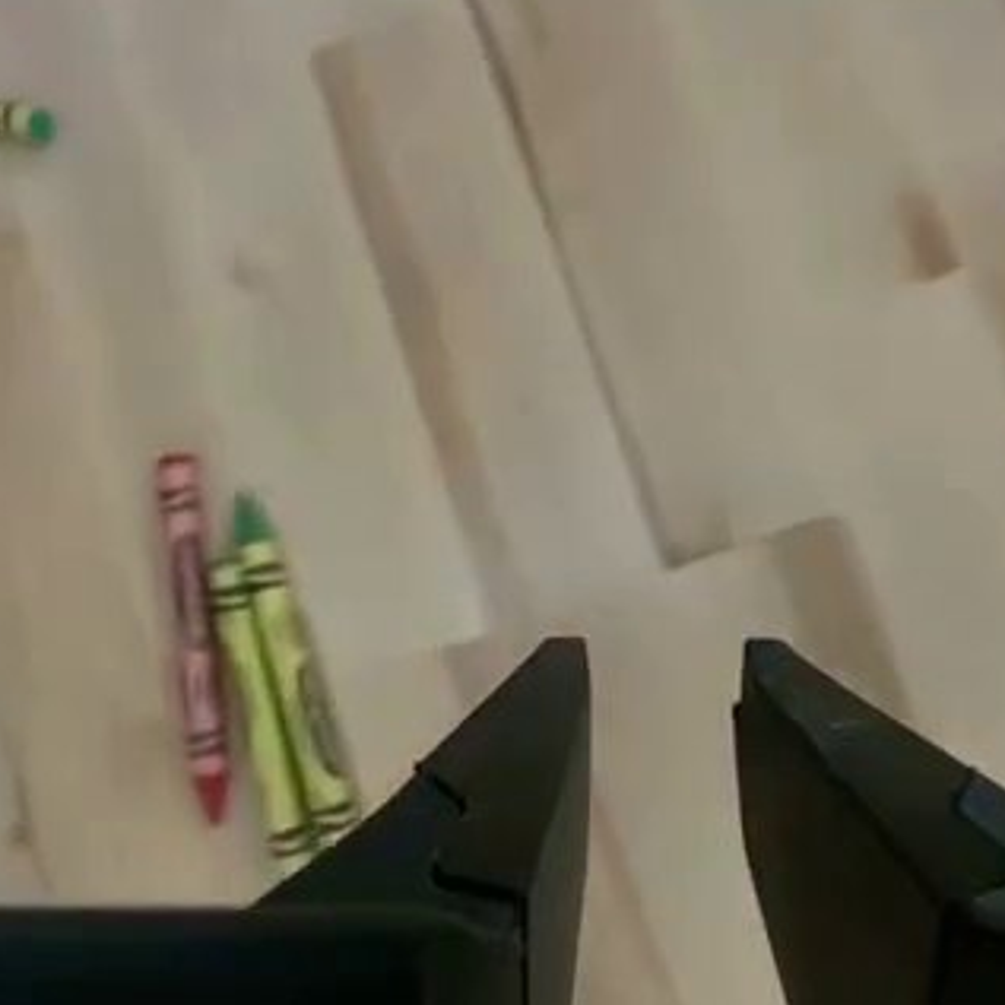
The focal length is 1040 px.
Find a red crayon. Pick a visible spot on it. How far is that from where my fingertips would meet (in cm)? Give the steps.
Where the fingertips would meet: pixel (682, 699), depth ≈ 10.9 cm
Red crayon: pixel (179, 477), depth ≈ 25.7 cm
Ahead = object depth − fingertip depth = 25.7 − 10.9 = 14.8 cm
Right of the fingertips ≈ -11.1 cm
Down from the fingertips ≈ -3.0 cm
Distance = √(ahead² + right² + down²) = √(14.8² + (-11.1)² + (-3.0)²) = 18.7 cm
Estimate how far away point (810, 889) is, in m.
0.083
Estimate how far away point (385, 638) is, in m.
0.253
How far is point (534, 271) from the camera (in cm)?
25.2
